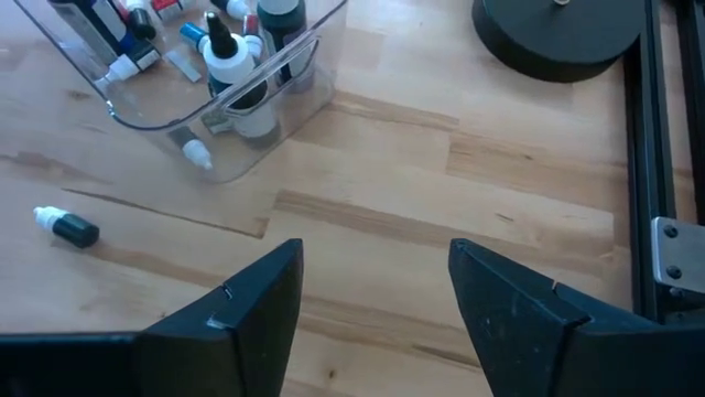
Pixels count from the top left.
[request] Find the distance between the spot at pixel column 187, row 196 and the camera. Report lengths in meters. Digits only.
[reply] 0.284
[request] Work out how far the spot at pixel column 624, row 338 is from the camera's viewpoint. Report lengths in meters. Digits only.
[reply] 0.047
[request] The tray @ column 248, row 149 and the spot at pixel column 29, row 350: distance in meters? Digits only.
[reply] 0.276
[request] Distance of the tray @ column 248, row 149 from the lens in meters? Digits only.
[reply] 0.298
